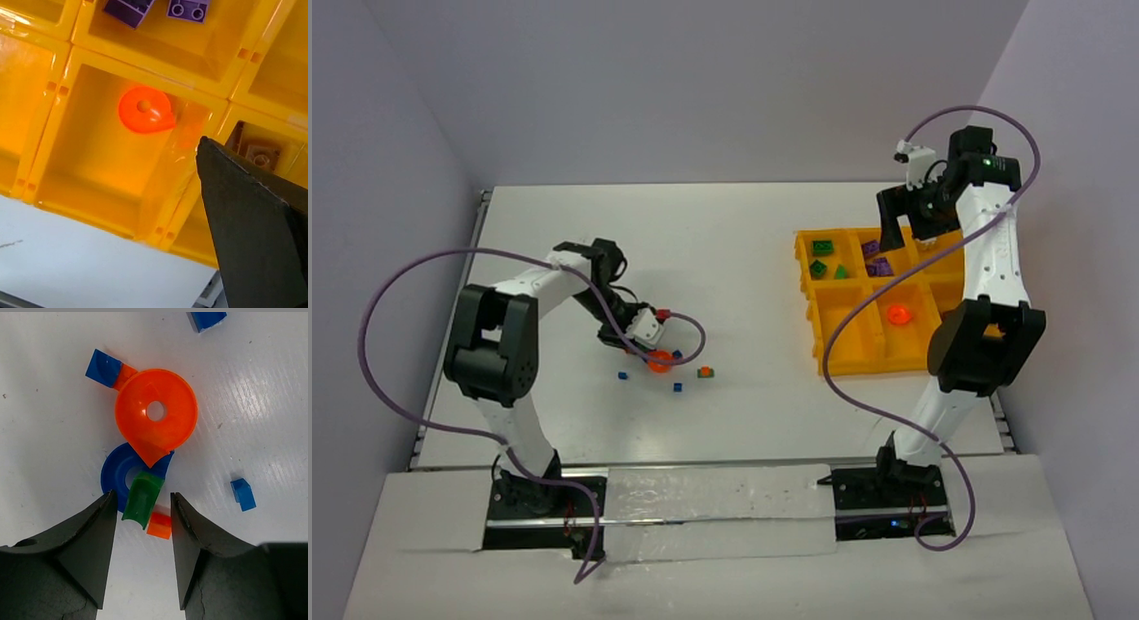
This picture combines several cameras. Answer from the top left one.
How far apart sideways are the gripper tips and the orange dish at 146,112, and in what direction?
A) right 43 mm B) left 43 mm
A
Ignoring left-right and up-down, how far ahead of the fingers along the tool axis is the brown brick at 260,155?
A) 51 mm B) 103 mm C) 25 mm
B
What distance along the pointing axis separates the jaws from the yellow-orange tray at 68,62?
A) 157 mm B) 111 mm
B
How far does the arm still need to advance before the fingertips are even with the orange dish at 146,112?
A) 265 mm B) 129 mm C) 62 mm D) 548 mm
B
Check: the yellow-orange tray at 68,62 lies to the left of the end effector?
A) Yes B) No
A
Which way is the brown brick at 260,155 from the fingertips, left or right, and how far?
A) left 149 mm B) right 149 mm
B
